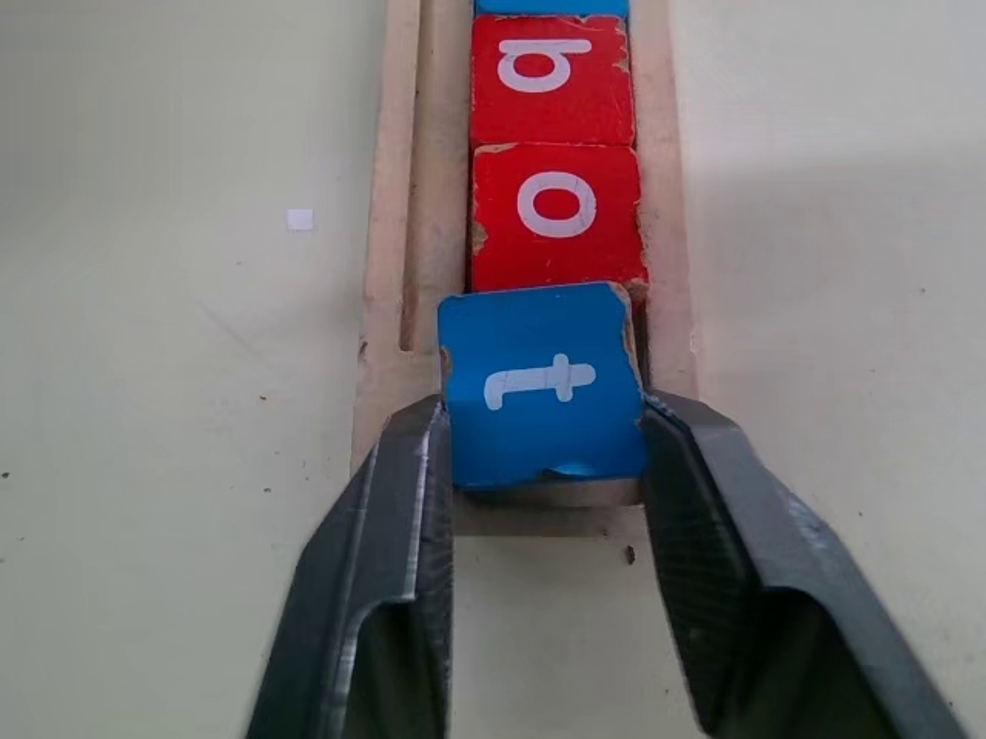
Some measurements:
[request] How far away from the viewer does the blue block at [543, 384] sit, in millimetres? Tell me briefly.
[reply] From where the picture was taken, the blue block at [543, 384] is about 96 millimetres away.
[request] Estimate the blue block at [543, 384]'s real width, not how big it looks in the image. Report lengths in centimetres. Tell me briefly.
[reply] The blue block at [543, 384] measures 3.0 centimetres across.
